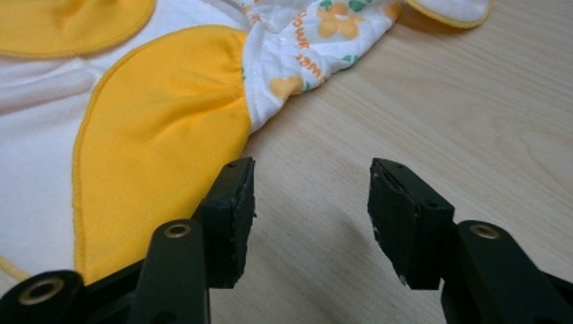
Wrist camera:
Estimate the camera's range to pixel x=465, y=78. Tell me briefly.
It's roughly 165 mm from the lens.
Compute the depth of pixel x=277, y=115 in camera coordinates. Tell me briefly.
I'd say 149 mm.
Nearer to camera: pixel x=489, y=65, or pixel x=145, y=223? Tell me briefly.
It's pixel x=145, y=223.
